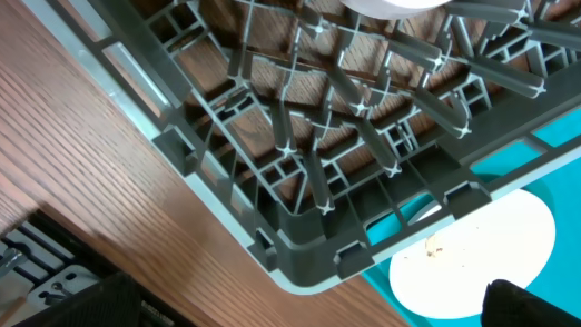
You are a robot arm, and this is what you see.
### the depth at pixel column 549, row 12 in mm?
281mm

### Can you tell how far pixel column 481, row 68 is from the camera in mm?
273mm

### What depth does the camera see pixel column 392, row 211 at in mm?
287mm

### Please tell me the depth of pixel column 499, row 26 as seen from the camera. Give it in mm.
275mm

